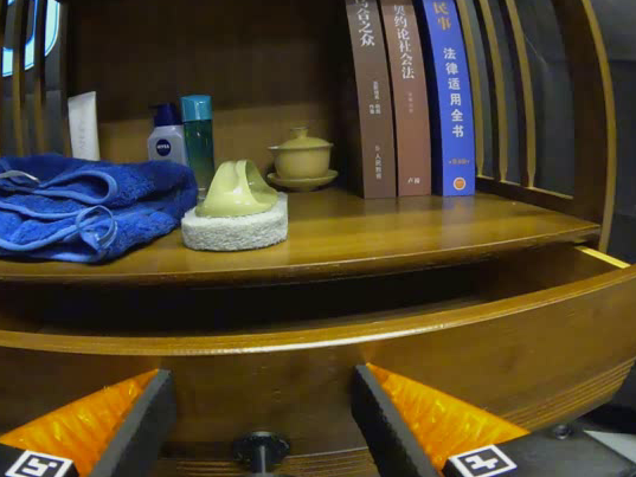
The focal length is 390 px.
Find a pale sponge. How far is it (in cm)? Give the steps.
Location: (259, 230)
Opposite edges: (182, 236), (287, 217)
Size in the image = sqrt((287 - 182)^2 + (236 - 217)^2) = 107 px
Physical size ≈ 7.1 cm
Depth = focal length * physical size / size in the image = 390 * 7.1 / 107 = 25.9 cm
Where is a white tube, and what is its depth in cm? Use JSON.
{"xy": [81, 102], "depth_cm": 44.7}
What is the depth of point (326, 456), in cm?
13.7
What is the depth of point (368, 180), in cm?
38.7
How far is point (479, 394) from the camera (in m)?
0.137
